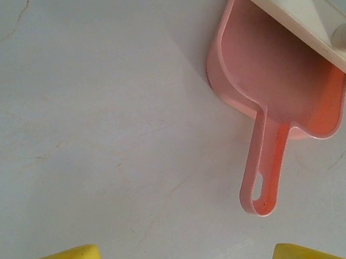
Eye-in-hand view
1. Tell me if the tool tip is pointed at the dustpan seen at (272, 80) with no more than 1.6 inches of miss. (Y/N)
N
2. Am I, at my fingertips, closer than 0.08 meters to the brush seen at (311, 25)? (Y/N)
N
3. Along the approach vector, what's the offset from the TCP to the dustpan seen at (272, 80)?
188 millimeters
